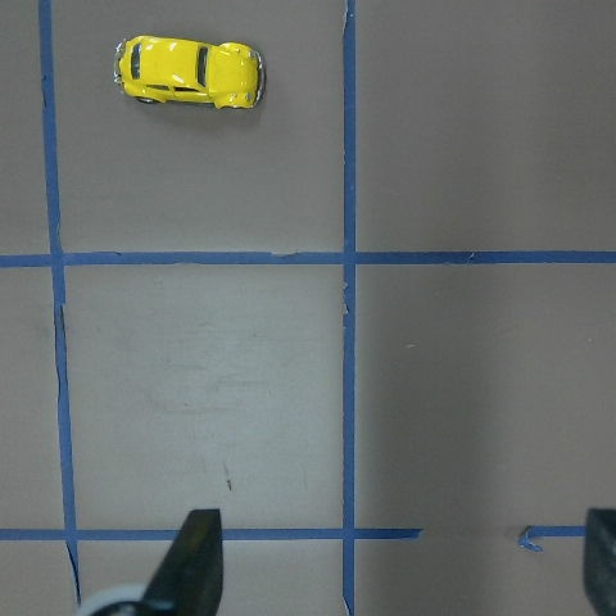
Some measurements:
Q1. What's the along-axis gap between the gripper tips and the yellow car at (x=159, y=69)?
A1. That'd be 30.9 cm.

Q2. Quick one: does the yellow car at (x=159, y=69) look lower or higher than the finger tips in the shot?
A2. In the shot, the yellow car at (x=159, y=69) appears higher than the finger tips.

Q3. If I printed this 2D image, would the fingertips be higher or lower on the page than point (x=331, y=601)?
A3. In the 2D image, the fingertips appear higher than point (x=331, y=601).

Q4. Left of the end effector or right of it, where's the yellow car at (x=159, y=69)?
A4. It's left for the yellow car at (x=159, y=69).

